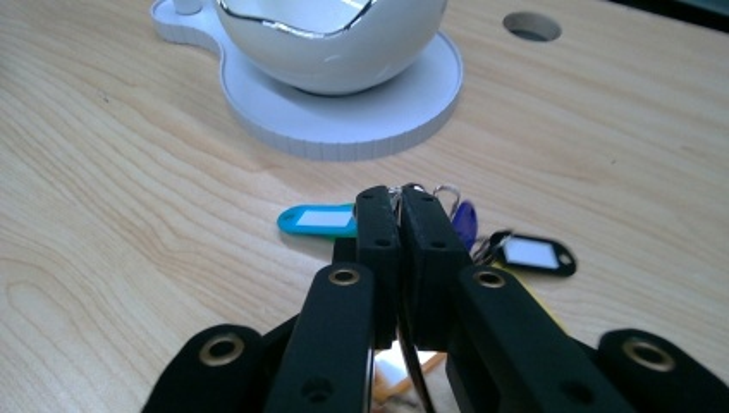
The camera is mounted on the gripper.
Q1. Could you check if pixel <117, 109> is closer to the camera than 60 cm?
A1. Yes.

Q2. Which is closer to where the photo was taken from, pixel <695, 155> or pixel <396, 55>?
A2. For pixel <695, 155> versus pixel <396, 55>, closer to the camera is pixel <396, 55>.

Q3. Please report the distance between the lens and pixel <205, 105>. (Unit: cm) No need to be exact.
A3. The image puts pixel <205, 105> at a depth of 25 cm.

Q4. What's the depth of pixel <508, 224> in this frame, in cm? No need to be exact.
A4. Pixel <508, 224> has a depth from the camera of 20 cm.

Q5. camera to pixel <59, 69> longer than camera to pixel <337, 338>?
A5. Yes.

